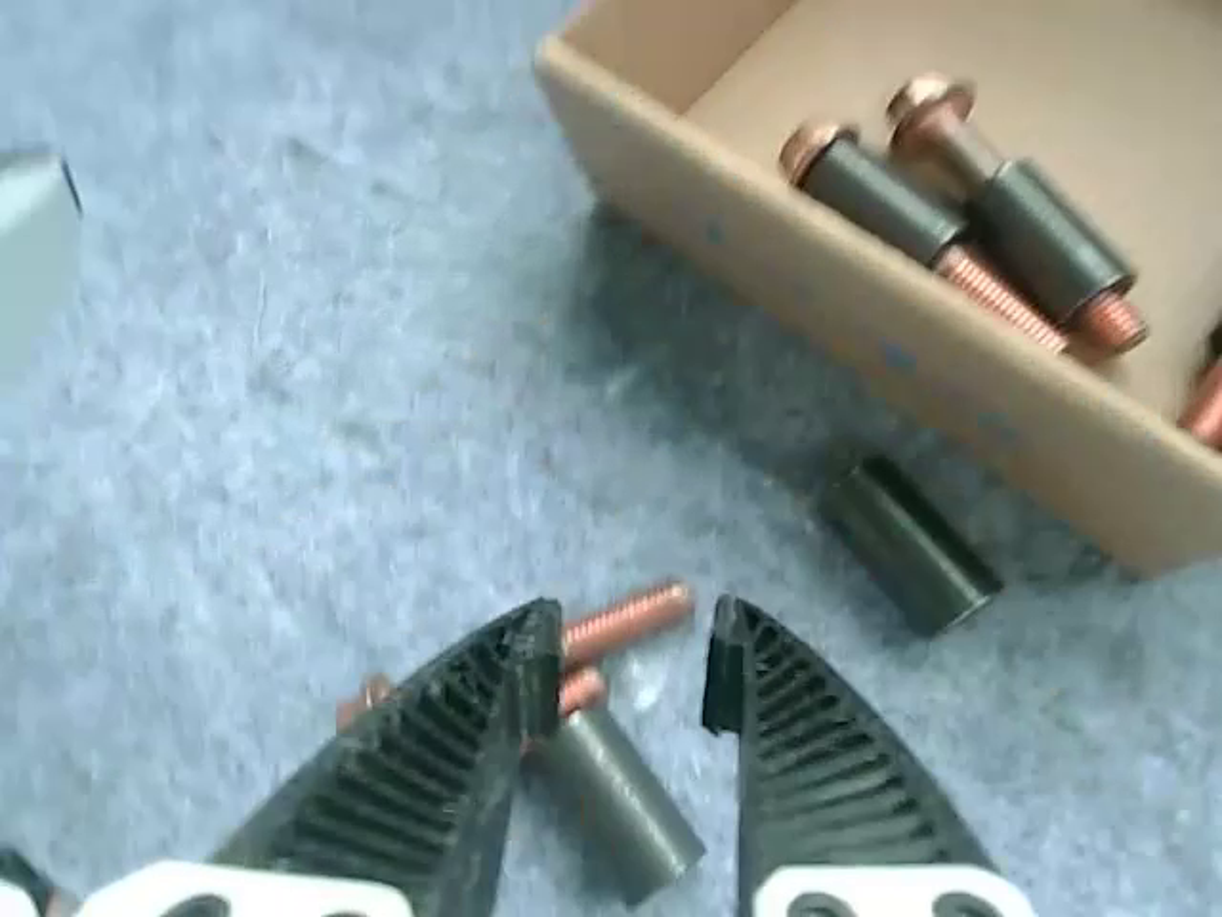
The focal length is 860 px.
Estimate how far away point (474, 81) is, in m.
0.243
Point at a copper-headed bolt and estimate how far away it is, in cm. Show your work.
Location: (1037, 234)
Edges: (902, 86), (1142, 340)
Apparent size = sqrt((1142 - 902)^2 + (340 - 86)^2) = 349 px
True size: about 7.4 cm
Depth = focal length * true size / apparent size = 860 * 7.4 / 349 = 18.2 cm
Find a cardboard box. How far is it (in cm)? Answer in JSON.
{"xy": [673, 67], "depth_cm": 20.6}
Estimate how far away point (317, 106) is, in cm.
25.2
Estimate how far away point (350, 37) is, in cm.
26.0
